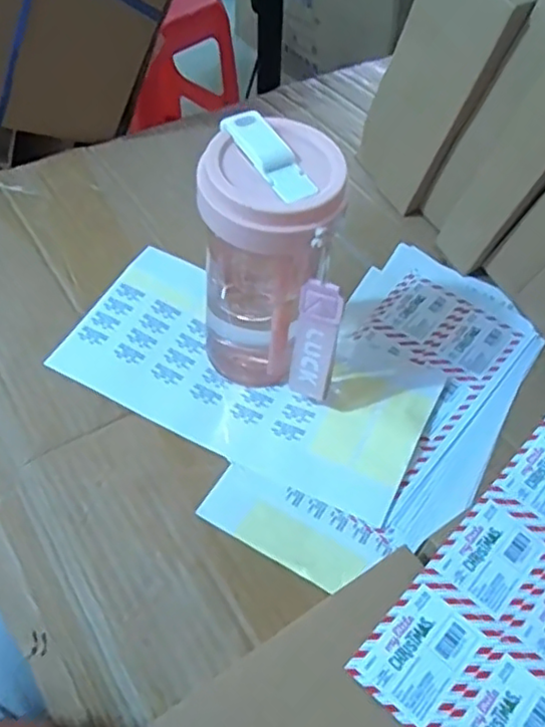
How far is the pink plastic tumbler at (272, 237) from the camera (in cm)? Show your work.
Edge pixels: (274, 117), (265, 386)
True size ≈ 16.9 cm
Size in pixels = √((274 - 265)² + (386 - 117)²) = 269 px
Focal length ≈ 660 px
Depth = focal length · true size / size in pixels = 660 · 16.9 / 269 = 41.5 cm
